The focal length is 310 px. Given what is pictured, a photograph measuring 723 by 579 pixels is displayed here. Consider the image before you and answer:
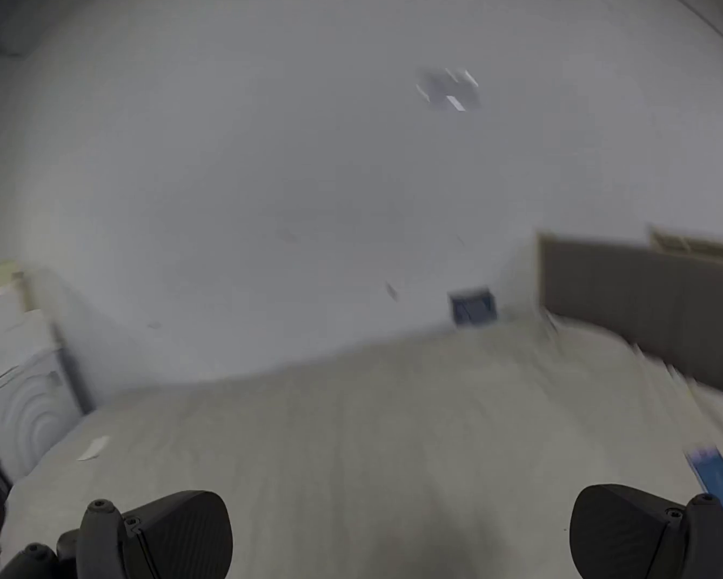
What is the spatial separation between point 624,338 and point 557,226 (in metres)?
0.63

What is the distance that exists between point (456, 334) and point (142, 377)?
1.36m

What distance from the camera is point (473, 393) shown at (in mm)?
612

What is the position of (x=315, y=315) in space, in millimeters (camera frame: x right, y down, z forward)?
(-170, 95, 1132)

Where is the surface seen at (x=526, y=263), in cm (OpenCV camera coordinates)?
(64.9, -12.4, 111.1)

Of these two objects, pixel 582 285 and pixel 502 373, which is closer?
pixel 502 373

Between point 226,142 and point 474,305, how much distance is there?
3.727 ft

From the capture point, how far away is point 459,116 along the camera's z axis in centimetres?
102.1

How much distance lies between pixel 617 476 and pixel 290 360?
1090mm

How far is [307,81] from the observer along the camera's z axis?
99.7 cm

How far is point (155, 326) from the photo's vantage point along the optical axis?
112.2cm

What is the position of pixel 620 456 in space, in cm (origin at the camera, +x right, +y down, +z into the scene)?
(40.3, 24.9, 31.2)

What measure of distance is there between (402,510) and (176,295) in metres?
1.13

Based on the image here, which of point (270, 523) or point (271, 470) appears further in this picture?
point (271, 470)

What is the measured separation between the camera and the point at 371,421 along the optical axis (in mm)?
606

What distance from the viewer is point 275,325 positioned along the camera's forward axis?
1133 mm

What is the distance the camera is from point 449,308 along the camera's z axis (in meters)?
1.14

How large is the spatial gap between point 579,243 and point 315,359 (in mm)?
975

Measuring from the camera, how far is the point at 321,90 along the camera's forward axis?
39.49 inches

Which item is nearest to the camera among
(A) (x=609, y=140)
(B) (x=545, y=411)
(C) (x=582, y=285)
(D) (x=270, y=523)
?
(D) (x=270, y=523)

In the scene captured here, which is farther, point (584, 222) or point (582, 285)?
point (584, 222)

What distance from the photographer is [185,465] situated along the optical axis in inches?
21.89

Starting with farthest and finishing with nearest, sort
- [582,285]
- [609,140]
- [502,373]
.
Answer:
[609,140] > [582,285] > [502,373]
